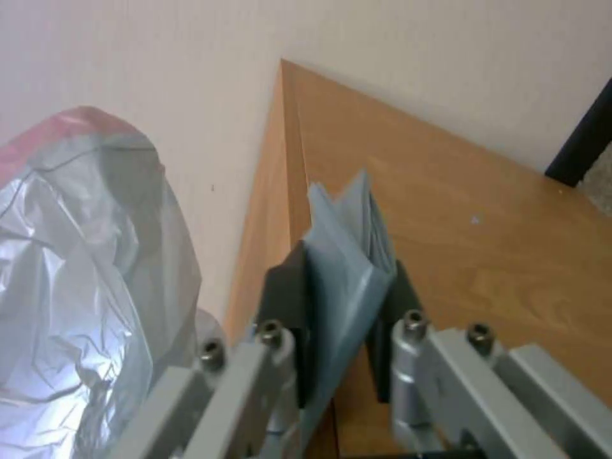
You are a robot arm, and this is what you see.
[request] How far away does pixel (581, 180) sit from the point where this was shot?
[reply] The camera is 45 cm from pixel (581, 180).
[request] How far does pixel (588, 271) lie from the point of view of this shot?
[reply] I'd estimate 29 cm.
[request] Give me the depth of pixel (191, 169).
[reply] The camera is 43 cm from pixel (191, 169).
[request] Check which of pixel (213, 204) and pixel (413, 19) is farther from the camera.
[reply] Farther: pixel (213, 204)
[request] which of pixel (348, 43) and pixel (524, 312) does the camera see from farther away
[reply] It's pixel (348, 43).
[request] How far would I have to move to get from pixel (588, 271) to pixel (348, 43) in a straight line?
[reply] Just about 31 cm.
